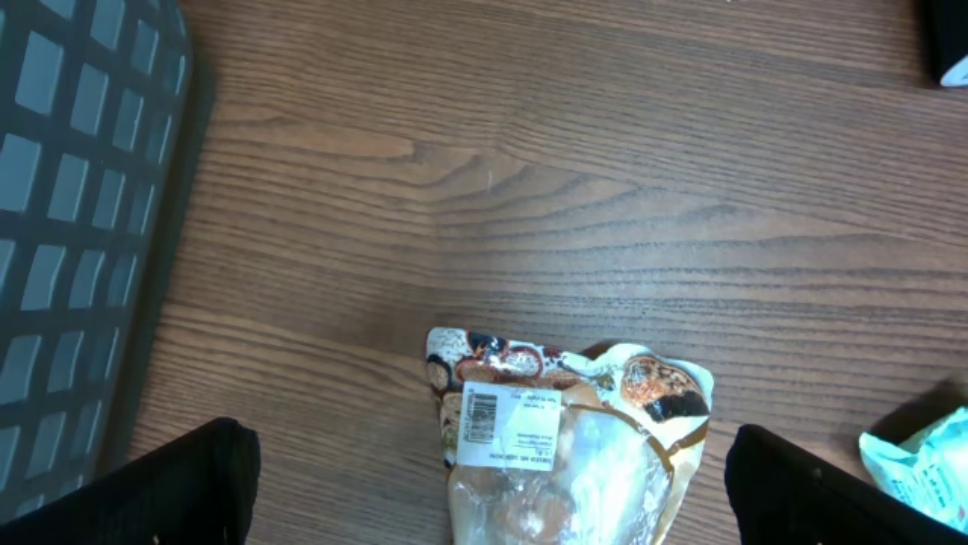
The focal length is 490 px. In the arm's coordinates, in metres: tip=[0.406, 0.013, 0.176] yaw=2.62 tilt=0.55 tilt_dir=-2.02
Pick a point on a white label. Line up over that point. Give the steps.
White label: at (508, 415)
Where the gripper would land: (496, 368)
Error right in the picture ≈ 0.007 m
Error up in the picture ≈ -0.022 m
Picture right, in the arm's axes = (cos(yaw), sin(yaw)) = (cos(2.62), sin(2.62)) = (-0.867, 0.498)
Picture up, in the arm's axes = (-sin(yaw), cos(yaw)) = (-0.498, -0.867)
Move = error right × picture right + error up × picture up = 0.007 × (-0.867, 0.498) + (-0.022) × (-0.498, -0.867) = (0.005, 0.023) m
New position = tip + move = (0.406, 0.013) + (0.005, 0.023) = (0.411, 0.036) m
Distance to move = √(0.005² + 0.023²) = 0.024 m
Lined up already (within 0.02 m)? 0.024 ≥ 0.02, so no
